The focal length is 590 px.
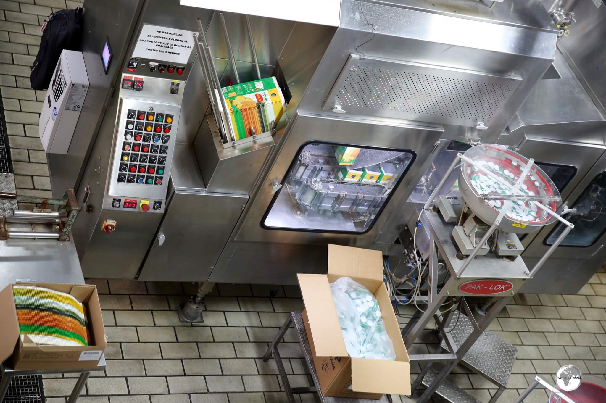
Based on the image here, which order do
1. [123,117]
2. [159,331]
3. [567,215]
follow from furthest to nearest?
[567,215] → [159,331] → [123,117]

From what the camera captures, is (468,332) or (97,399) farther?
(468,332)

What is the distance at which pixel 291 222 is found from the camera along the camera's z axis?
3971mm

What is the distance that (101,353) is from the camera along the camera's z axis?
246 centimetres

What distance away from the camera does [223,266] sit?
13.1 feet

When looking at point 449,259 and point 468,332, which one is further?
point 468,332

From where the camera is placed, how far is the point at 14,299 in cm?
239

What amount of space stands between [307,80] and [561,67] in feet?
7.88

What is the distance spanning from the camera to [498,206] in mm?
3404

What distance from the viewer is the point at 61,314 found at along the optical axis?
8.20 ft

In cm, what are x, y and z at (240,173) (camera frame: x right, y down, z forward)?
(-38, -17, 354)

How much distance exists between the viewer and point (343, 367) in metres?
3.46

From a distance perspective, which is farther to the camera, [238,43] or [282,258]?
[282,258]

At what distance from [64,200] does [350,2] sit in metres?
1.77

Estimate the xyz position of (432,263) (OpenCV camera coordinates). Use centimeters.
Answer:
(83, 39, 375)

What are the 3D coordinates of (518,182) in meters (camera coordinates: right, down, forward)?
(1.30, -0.11, 3.53)

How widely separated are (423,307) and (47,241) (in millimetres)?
3188

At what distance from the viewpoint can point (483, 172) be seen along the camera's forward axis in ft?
11.9

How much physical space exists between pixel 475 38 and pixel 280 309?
2.41 m

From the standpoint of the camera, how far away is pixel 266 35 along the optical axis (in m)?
3.46

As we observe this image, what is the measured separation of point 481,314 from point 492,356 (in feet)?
1.84

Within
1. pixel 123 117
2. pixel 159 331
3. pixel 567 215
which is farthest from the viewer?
pixel 567 215

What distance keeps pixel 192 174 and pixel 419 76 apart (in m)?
1.48
